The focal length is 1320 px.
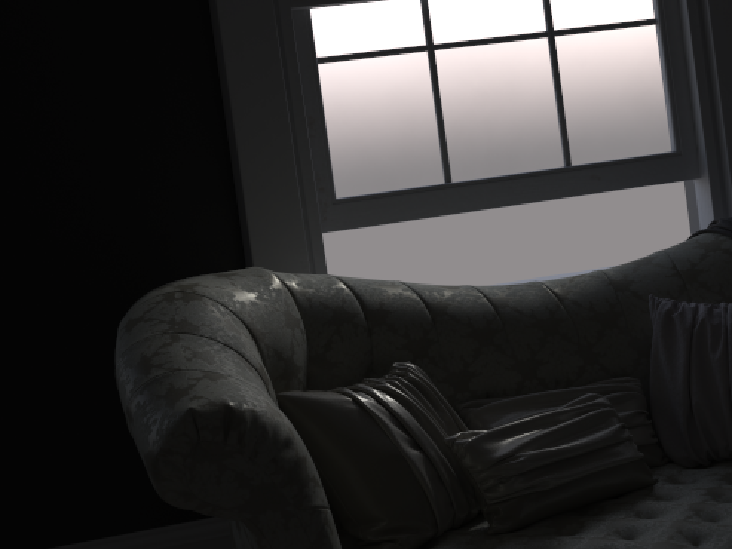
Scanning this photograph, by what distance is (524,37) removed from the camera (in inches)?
174

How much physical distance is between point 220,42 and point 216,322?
1.30 m

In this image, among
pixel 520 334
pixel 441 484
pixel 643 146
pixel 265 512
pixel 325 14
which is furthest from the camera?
pixel 643 146

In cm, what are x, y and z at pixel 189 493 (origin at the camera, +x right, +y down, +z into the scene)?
(-34, 42, 253)

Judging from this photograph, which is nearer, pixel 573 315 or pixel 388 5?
pixel 573 315

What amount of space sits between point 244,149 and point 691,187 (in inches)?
71.6

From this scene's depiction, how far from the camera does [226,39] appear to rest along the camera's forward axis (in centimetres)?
405

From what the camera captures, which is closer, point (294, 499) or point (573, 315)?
point (294, 499)

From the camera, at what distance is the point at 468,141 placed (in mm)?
4383

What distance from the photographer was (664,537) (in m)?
2.97

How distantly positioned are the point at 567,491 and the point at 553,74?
1724 millimetres

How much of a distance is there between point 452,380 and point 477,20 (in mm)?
1357

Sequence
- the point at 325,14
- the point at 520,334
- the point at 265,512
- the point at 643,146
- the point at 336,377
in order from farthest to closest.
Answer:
the point at 643,146
the point at 325,14
the point at 520,334
the point at 336,377
the point at 265,512

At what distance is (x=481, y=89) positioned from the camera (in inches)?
173

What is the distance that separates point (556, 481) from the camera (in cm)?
318

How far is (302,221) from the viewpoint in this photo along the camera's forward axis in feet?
13.5

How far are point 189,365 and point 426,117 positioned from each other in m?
1.81

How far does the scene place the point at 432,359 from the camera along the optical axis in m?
3.65

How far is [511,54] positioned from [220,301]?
5.48ft

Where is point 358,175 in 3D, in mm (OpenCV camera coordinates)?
(-25, -322, 4289)

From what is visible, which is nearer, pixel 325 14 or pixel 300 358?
pixel 300 358

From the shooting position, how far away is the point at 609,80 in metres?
4.51

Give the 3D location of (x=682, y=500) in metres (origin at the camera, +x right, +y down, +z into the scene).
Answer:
(0.76, 0.54, 3.23)
